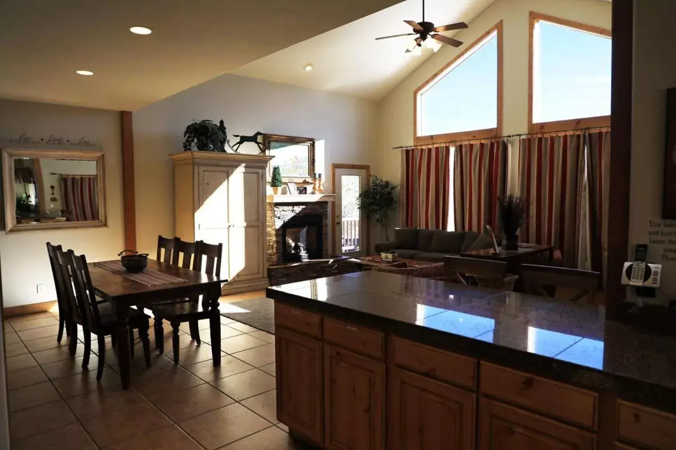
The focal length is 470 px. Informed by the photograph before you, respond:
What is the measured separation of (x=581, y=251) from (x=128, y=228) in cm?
623

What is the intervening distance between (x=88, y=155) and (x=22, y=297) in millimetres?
1867

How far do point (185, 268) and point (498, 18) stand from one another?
627 cm

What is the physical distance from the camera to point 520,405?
1586 millimetres

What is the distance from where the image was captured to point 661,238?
6.08 ft

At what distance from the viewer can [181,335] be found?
4.70 m

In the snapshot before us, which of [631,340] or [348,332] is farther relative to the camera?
[348,332]

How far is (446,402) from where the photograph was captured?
181cm

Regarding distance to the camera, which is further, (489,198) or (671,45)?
(489,198)

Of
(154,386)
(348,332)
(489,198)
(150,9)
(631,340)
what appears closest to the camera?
(631,340)

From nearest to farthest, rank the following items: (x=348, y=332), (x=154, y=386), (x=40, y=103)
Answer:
1. (x=348, y=332)
2. (x=154, y=386)
3. (x=40, y=103)

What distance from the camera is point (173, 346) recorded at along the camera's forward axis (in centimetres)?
398

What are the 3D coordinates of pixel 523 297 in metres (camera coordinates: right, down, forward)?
(0.93, 0.37, 2.35)

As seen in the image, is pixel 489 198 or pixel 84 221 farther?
pixel 489 198

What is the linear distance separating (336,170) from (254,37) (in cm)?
548

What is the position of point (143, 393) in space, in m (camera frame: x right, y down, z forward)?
(-1.38, 1.20, 3.31)

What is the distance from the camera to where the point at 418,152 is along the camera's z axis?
8.63 meters

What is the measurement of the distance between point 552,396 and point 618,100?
1.28 metres

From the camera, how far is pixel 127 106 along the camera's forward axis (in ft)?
18.8

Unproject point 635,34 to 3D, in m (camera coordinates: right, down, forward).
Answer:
(1.22, -0.78, 1.91)

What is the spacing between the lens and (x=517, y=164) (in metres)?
7.38

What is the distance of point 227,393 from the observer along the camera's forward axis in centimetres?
330

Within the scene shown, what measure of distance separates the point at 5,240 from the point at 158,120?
2.35m
